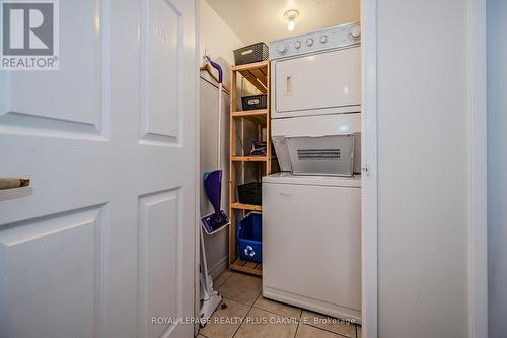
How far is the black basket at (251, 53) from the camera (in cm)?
166.0
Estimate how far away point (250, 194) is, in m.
1.730
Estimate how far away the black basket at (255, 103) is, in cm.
168.9
